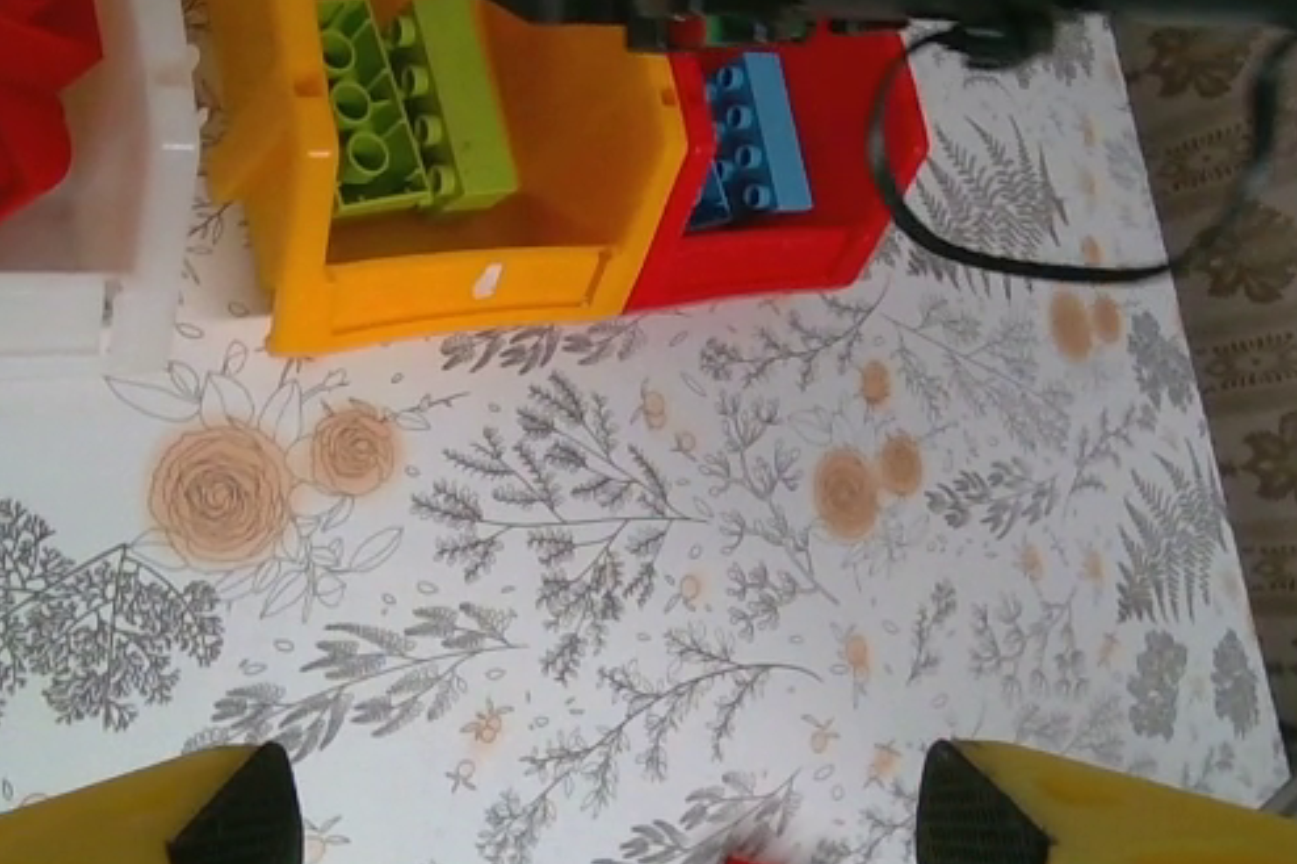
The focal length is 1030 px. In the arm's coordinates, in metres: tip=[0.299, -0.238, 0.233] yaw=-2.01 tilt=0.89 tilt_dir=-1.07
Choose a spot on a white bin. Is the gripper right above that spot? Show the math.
White bin: at (137, 45)
Where the gripper would land: (118, 704)
Gap right in the image: about -0.025 m
Gap up in the image: about 0.140 m
Image right, in the arm's axes = (cos(yaw), sin(yaw)) = (cos(-2.01), sin(-2.01)) = (-0.425, -0.905)
Image up, in the arm's axes = (-sin(yaw), cos(yaw)) = (0.905, -0.425)
Move = gap right * image right + gap up * image up = -0.025 * (-0.425, -0.905) + 0.140 * (0.905, -0.425) = (0.137, -0.037) m
New position = tip + move = (0.299, -0.238) + (0.137, -0.037) = (0.436, -0.275) m
Distance to move = sqrt(0.137^2 + (-0.037)^2) = 0.142 m
Lined up (within 0.02 m)? 0.142 >= 0.02, so no
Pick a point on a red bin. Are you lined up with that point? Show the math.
Red bin: at (791, 232)
Where the gripper would land: (118, 704)
Gap right in the image: about 0.208 m
Gap up in the image: about 0.163 m
Image right, in the arm's axes = (cos(yaw), sin(yaw)) = (cos(-2.01), sin(-2.01)) = (-0.425, -0.905)
Image up, in the arm's axes = (-sin(yaw), cos(yaw)) = (0.905, -0.425)
Move = gap right * image right + gap up * image up = 0.208 * (-0.425, -0.905) + 0.163 * (0.905, -0.425) = (0.059, -0.258) m
New position = tip + move = (0.299, -0.238) + (0.059, -0.258) = (0.358, -0.496) m
Distance to move = sqrt(0.059^2 + (-0.258)^2) = 0.265 m
Lined up (within 0.02 m)? 0.265 >= 0.02, so no
